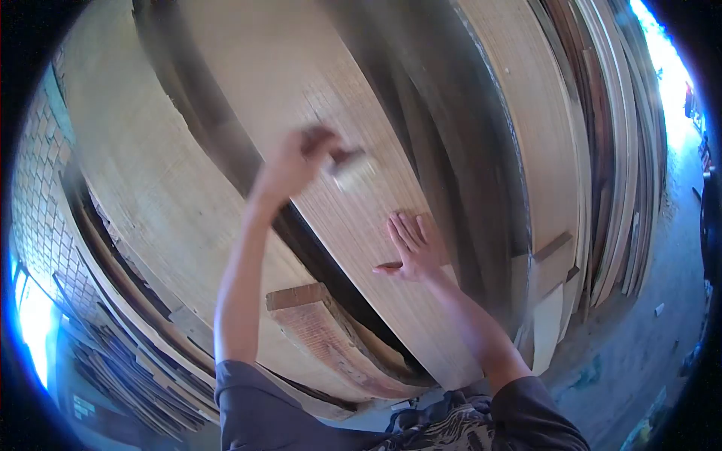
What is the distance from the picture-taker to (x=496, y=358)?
29.7 cm

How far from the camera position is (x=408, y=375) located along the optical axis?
99.7cm

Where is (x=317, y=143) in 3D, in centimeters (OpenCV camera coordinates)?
(-6.4, -11.1, 28.2)

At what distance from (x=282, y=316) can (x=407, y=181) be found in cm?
45.6

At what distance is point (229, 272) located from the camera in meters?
0.259

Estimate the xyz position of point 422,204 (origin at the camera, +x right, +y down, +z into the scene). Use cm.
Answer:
(11.7, -5.2, 47.7)

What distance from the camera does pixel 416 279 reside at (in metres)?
0.508

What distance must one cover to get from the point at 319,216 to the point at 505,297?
83.6 cm

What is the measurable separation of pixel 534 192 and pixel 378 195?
0.399 metres

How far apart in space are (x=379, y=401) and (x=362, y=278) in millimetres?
1215

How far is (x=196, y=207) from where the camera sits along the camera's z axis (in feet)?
1.405

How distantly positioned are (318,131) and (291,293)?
44.4 cm

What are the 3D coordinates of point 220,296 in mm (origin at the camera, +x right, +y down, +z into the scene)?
(-196, 91, 258)

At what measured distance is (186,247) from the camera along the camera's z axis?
0.474 m

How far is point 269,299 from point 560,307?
3.405ft

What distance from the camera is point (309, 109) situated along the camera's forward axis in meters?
0.361

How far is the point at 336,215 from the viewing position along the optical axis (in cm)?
46.3

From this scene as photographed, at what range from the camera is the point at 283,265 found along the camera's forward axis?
0.546 metres
